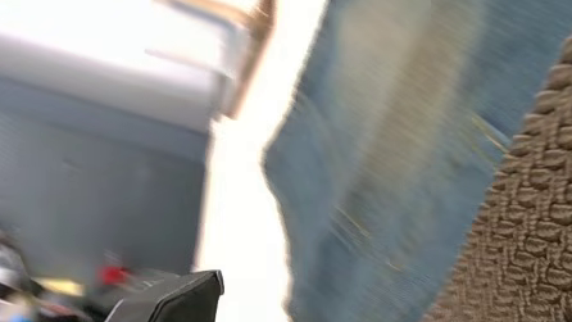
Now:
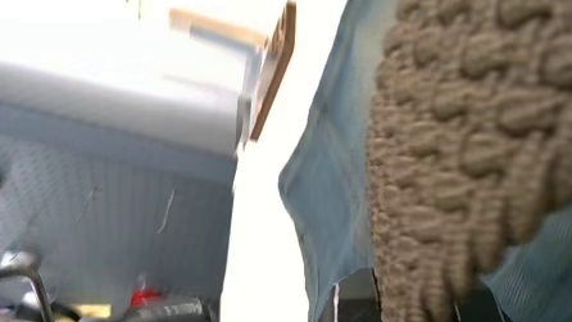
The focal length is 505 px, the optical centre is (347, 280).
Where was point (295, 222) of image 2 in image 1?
[277, 199]
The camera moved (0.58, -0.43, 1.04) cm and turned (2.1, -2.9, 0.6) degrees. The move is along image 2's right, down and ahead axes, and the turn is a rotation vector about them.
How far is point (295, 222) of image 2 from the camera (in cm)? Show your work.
In image 1: (277, 199)
Lens distortion: small
With the camera's turn undone = (277, 199) rotated by (-2.1, 2.9, -0.6) degrees = (302, 219)
Disparity in x = 302 - 295 = 7 px, too small to triangulate
Estimated depth ≈ 40.5 cm
